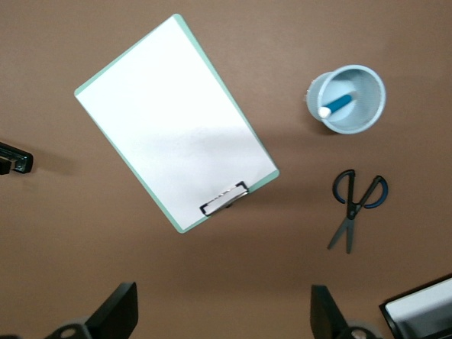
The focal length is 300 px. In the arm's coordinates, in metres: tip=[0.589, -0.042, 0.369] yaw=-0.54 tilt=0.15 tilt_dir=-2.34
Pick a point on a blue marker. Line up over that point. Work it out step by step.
Blue marker: at (324, 111)
Where the gripper would land: (244, 164)
Offset right in the picture ≈ 0.109 m
Offset up in the picture ≈ 0.092 m
Picture right, in the arm's axes = (cos(yaw), sin(yaw)) = (cos(-0.54), sin(-0.54)) = (0.858, -0.514)
Picture up, in the arm's axes = (-sin(yaw), cos(yaw)) = (0.514, 0.858)
Move = offset right × picture right + offset up × picture up = 0.109 × (0.858, -0.514) + 0.092 × (0.514, 0.858) = (0.141, 0.023) m
New position = tip + move = (0.589, -0.042) + (0.141, 0.023) = (0.730, -0.019) m
Distance to move = √(0.141² + 0.023²) = 0.143 m
Lined up before moving (within 0.02 m)? 0.143 ≥ 0.02, so no
